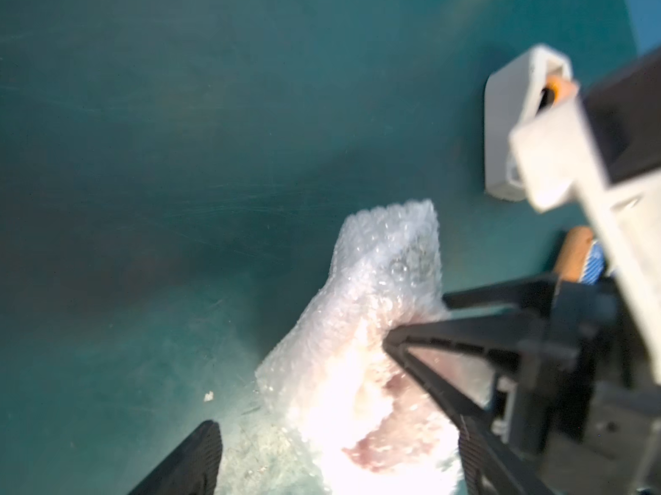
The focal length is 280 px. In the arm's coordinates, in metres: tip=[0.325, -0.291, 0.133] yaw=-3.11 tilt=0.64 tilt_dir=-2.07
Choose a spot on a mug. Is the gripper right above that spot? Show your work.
Mug: pixel (378, 444)
Where the gripper would land: (284, 336)
Offset right in the image ≈ 0.043 m
Offset up in the image ≈ -0.046 m
Image right, in the arm's axes = (cos(yaw), sin(yaw)) = (cos(-3.11), sin(-3.11)) = (-1.000, -0.032)
Image up, in the arm's axes = (-sin(yaw), cos(yaw)) = (0.032, -1.000)
Move = offset right · image right + offset up · image up = 0.043 · (-1.000, -0.032) + (-0.046) · (0.032, -1.000) = (-0.044, 0.045) m
Goal = tip + move = (0.325, -0.291) + (-0.044, 0.045) = (0.281, -0.246) m
Length of the move = √((-0.044)² + 0.045²) = 0.063 m
Lined up (within 0.02 m)? 0.063 ≥ 0.02, so no
